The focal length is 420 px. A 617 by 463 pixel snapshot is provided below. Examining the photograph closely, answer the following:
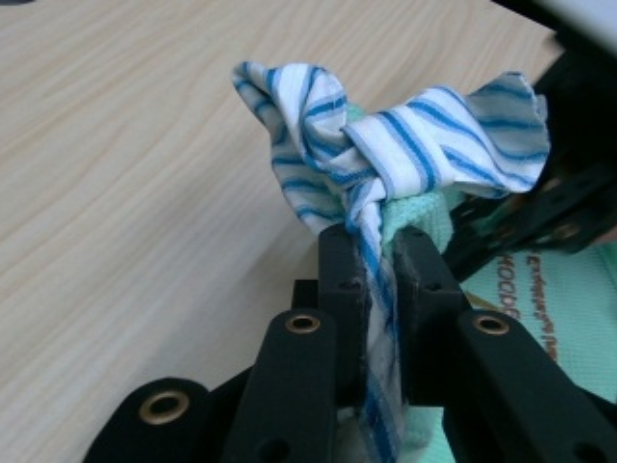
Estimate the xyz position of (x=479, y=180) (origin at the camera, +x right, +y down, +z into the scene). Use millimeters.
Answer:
(45, -13, 107)

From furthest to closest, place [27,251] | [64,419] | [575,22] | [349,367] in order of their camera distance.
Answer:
[27,251] > [64,419] > [575,22] > [349,367]

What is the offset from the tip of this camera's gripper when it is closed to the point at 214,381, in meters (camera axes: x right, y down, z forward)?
(-0.055, 0.054, 0.060)

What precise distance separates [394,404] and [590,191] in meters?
0.117

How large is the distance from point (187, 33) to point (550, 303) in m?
0.273

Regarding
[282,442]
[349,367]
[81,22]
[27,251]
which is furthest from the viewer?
[81,22]

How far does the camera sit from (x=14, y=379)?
0.539 feet

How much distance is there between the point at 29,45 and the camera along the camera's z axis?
10.10 inches

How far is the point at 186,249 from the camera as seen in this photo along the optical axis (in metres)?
0.200

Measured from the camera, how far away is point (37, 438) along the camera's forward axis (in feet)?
0.510

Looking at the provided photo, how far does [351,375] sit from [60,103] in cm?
23.6

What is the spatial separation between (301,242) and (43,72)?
0.181m

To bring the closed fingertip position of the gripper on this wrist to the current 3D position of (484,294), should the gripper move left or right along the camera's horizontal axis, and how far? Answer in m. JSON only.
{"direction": "right", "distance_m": 0.068}

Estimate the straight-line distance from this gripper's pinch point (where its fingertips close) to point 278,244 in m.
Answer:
0.102

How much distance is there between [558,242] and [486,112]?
0.067m

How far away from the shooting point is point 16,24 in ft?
0.866

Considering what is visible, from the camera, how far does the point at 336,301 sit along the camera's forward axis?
0.075 metres

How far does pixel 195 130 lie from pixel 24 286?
114 millimetres

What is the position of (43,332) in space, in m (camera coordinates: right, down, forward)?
(-0.107, 0.041, 0.174)

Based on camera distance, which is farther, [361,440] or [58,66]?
[58,66]

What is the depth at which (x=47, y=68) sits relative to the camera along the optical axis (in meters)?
0.249

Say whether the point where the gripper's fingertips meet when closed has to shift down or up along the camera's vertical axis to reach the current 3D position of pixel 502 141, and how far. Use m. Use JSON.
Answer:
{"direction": "up", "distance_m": 0.033}

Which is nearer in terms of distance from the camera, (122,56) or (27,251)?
(27,251)

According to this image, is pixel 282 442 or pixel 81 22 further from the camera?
pixel 81 22

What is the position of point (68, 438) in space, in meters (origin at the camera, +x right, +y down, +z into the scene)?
(-0.087, 0.076, 0.156)

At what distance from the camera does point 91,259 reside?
0.193m

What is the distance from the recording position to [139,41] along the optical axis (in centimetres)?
27.1
